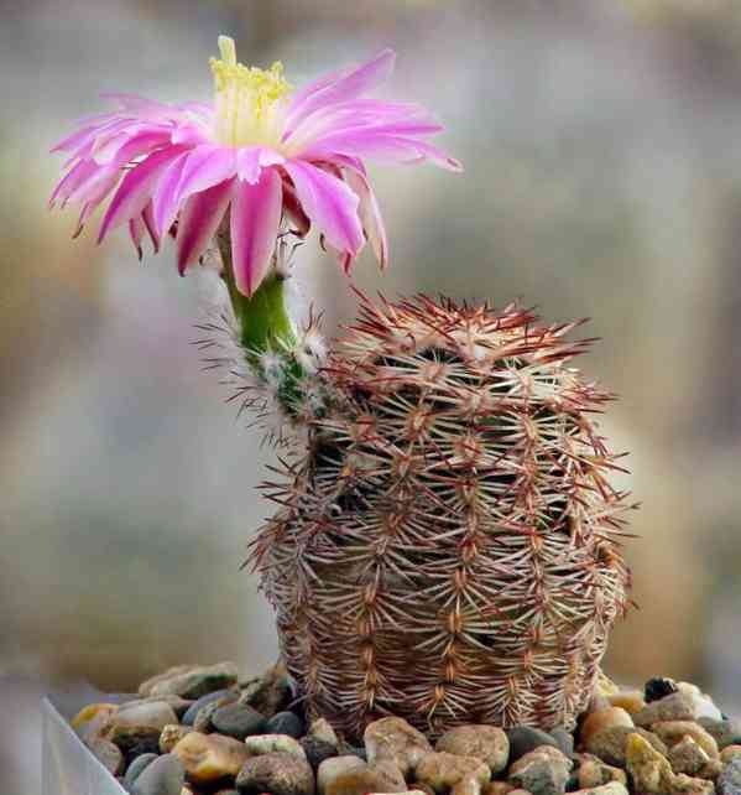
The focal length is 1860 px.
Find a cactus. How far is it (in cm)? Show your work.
Location: (448, 524)
Opposite edges: (429, 732), (470, 308)
Span in pixels = √((470 - 429)² + (732 - 308)²) = 426 px
Real span ≈ 6.6 cm
Depth = focal length × real span / span in pixels = 1860 × 6.6 / 426 = 28.8 cm
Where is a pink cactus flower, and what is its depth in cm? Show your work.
Location: (246, 162)
Opposite edges: (57, 185), (450, 159)
Span in pixels = √((450 - 57)² + (185 - 159)²) = 394 px
Real span ≈ 6.0 cm
Depth = focal length × real span / span in pixels = 1860 × 6.0 / 394 = 28.3 cm
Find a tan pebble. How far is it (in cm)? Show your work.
Location: (210, 755)
Opposite edges: (172, 752), (249, 757)
Span in pixels = √((249 - 172)² + (757 - 752)²) = 77 px
Real span ≈ 1.2 cm
Depth = focal length × real span / span in pixels = 1860 × 1.2 / 77 = 29.0 cm
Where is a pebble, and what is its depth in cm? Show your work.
Location: (192, 681)
Opposite edges: (139, 690), (236, 674)
Span in pixels = √((236 - 139)² + (690 - 674)²) = 98 px
Real span ≈ 1.8 cm
Depth = focal length × real span / span in pixels = 1860 × 1.8 / 98 = 34.2 cm
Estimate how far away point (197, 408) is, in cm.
36.7
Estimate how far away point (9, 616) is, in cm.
36.7
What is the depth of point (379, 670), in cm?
29.0
